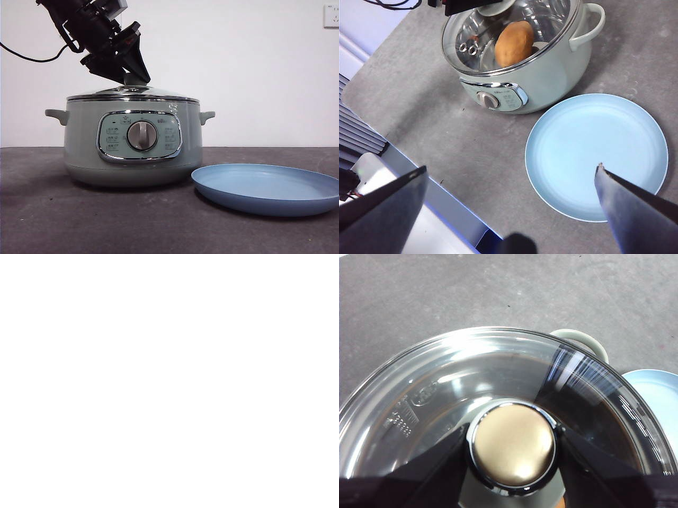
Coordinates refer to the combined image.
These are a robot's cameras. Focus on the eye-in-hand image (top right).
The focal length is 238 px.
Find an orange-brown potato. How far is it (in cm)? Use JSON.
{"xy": [514, 44], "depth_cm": 40.7}
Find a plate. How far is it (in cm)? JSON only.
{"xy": [595, 156], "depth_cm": 36.8}
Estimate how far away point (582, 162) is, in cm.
37.0
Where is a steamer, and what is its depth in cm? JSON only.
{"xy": [539, 80], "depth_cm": 35.9}
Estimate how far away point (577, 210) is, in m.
0.34
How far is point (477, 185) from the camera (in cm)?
42.7
